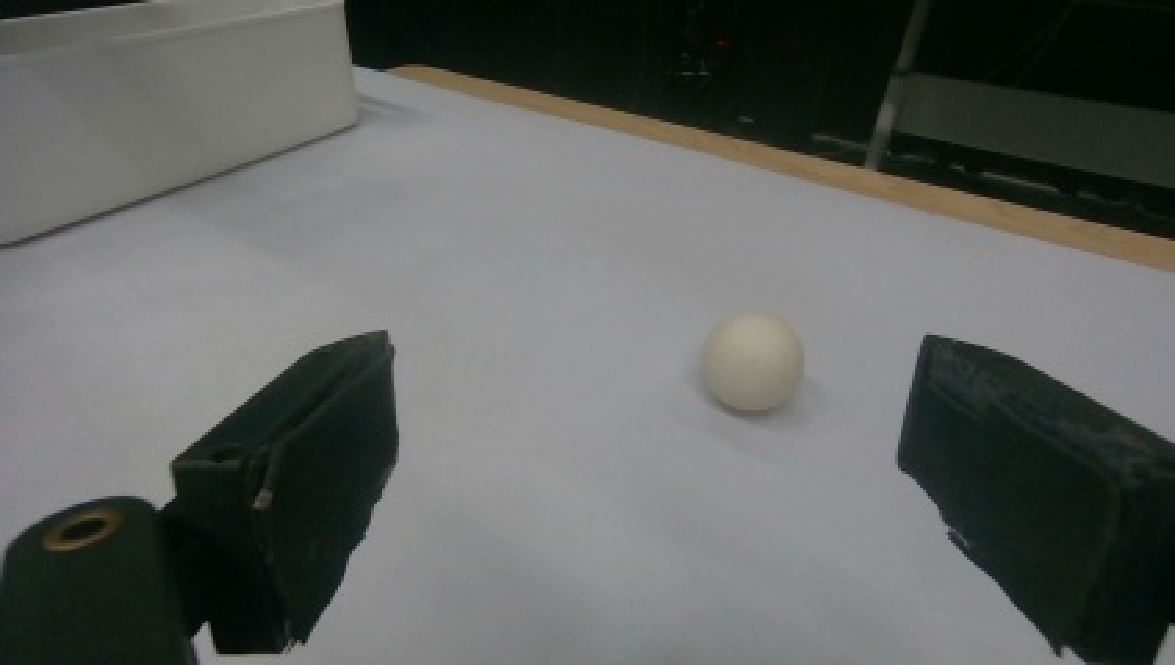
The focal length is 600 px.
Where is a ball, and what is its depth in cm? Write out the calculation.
Pixel: (752, 361)
Endpoints: (699, 362), (802, 362)
Size in the image = 802 − 699 = 103 px
Physical size ≈ 3.9 cm
Distance from the camera = focal length × physical size ÷ size in the image = 600 × 3.9 ÷ 103 = 22.7 cm
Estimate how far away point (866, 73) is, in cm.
171.2
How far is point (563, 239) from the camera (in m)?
0.36
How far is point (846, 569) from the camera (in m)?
0.20
